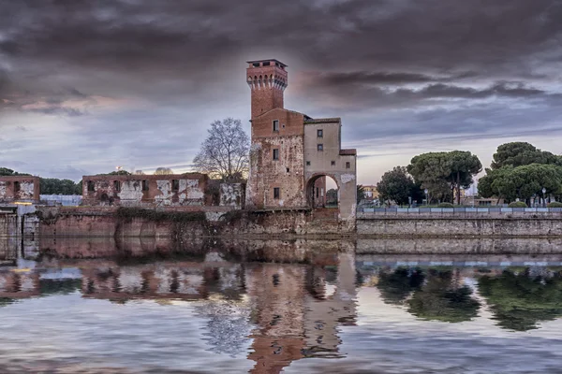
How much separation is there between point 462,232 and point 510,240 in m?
3.94

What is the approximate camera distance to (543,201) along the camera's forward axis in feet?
251

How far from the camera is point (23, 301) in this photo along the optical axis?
73.5 ft

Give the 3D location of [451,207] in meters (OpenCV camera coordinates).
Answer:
(14.34, 1.69, 55.91)

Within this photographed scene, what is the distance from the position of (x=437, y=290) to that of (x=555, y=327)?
7.48 metres

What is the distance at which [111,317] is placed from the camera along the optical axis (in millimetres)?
19312

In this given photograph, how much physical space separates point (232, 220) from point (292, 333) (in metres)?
42.0

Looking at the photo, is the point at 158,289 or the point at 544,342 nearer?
the point at 544,342

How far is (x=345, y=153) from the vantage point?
57.8 metres

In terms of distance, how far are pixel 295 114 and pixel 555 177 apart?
1341 inches

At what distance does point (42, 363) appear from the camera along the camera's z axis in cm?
1412

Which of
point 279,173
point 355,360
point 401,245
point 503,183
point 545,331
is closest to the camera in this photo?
point 355,360

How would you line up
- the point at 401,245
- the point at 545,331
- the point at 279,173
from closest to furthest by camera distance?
the point at 545,331 → the point at 401,245 → the point at 279,173

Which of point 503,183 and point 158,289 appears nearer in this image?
point 158,289

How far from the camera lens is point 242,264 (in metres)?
36.0

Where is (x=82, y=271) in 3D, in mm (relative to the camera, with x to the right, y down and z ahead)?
(-9625, 4118, 32375)

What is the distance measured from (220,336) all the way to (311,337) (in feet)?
7.45

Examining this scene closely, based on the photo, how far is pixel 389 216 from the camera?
5491 cm

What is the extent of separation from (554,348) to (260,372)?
683 centimetres

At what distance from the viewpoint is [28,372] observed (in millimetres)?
13367

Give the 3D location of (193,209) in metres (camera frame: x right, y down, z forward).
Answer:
(-7.96, 2.08, 60.53)

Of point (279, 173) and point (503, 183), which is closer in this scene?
point (279, 173)

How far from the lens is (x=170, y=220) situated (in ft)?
197
